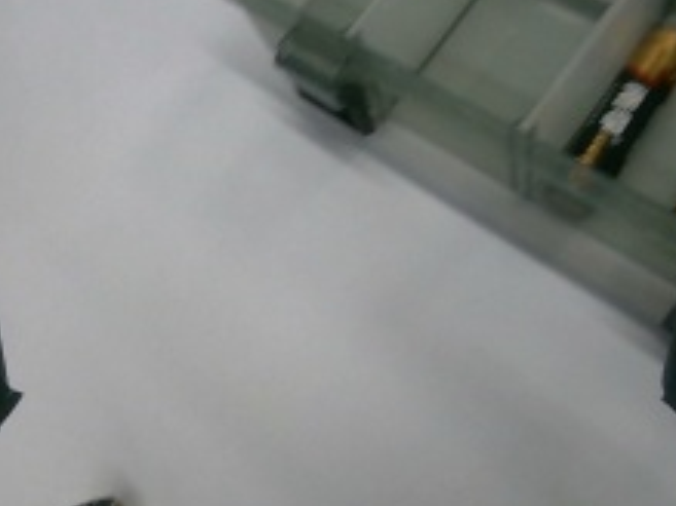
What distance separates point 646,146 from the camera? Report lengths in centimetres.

about 18.2cm

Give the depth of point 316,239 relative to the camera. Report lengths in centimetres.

about 19.7cm

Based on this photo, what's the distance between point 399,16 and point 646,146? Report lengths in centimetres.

about 7.3cm

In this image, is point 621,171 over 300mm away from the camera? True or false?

false

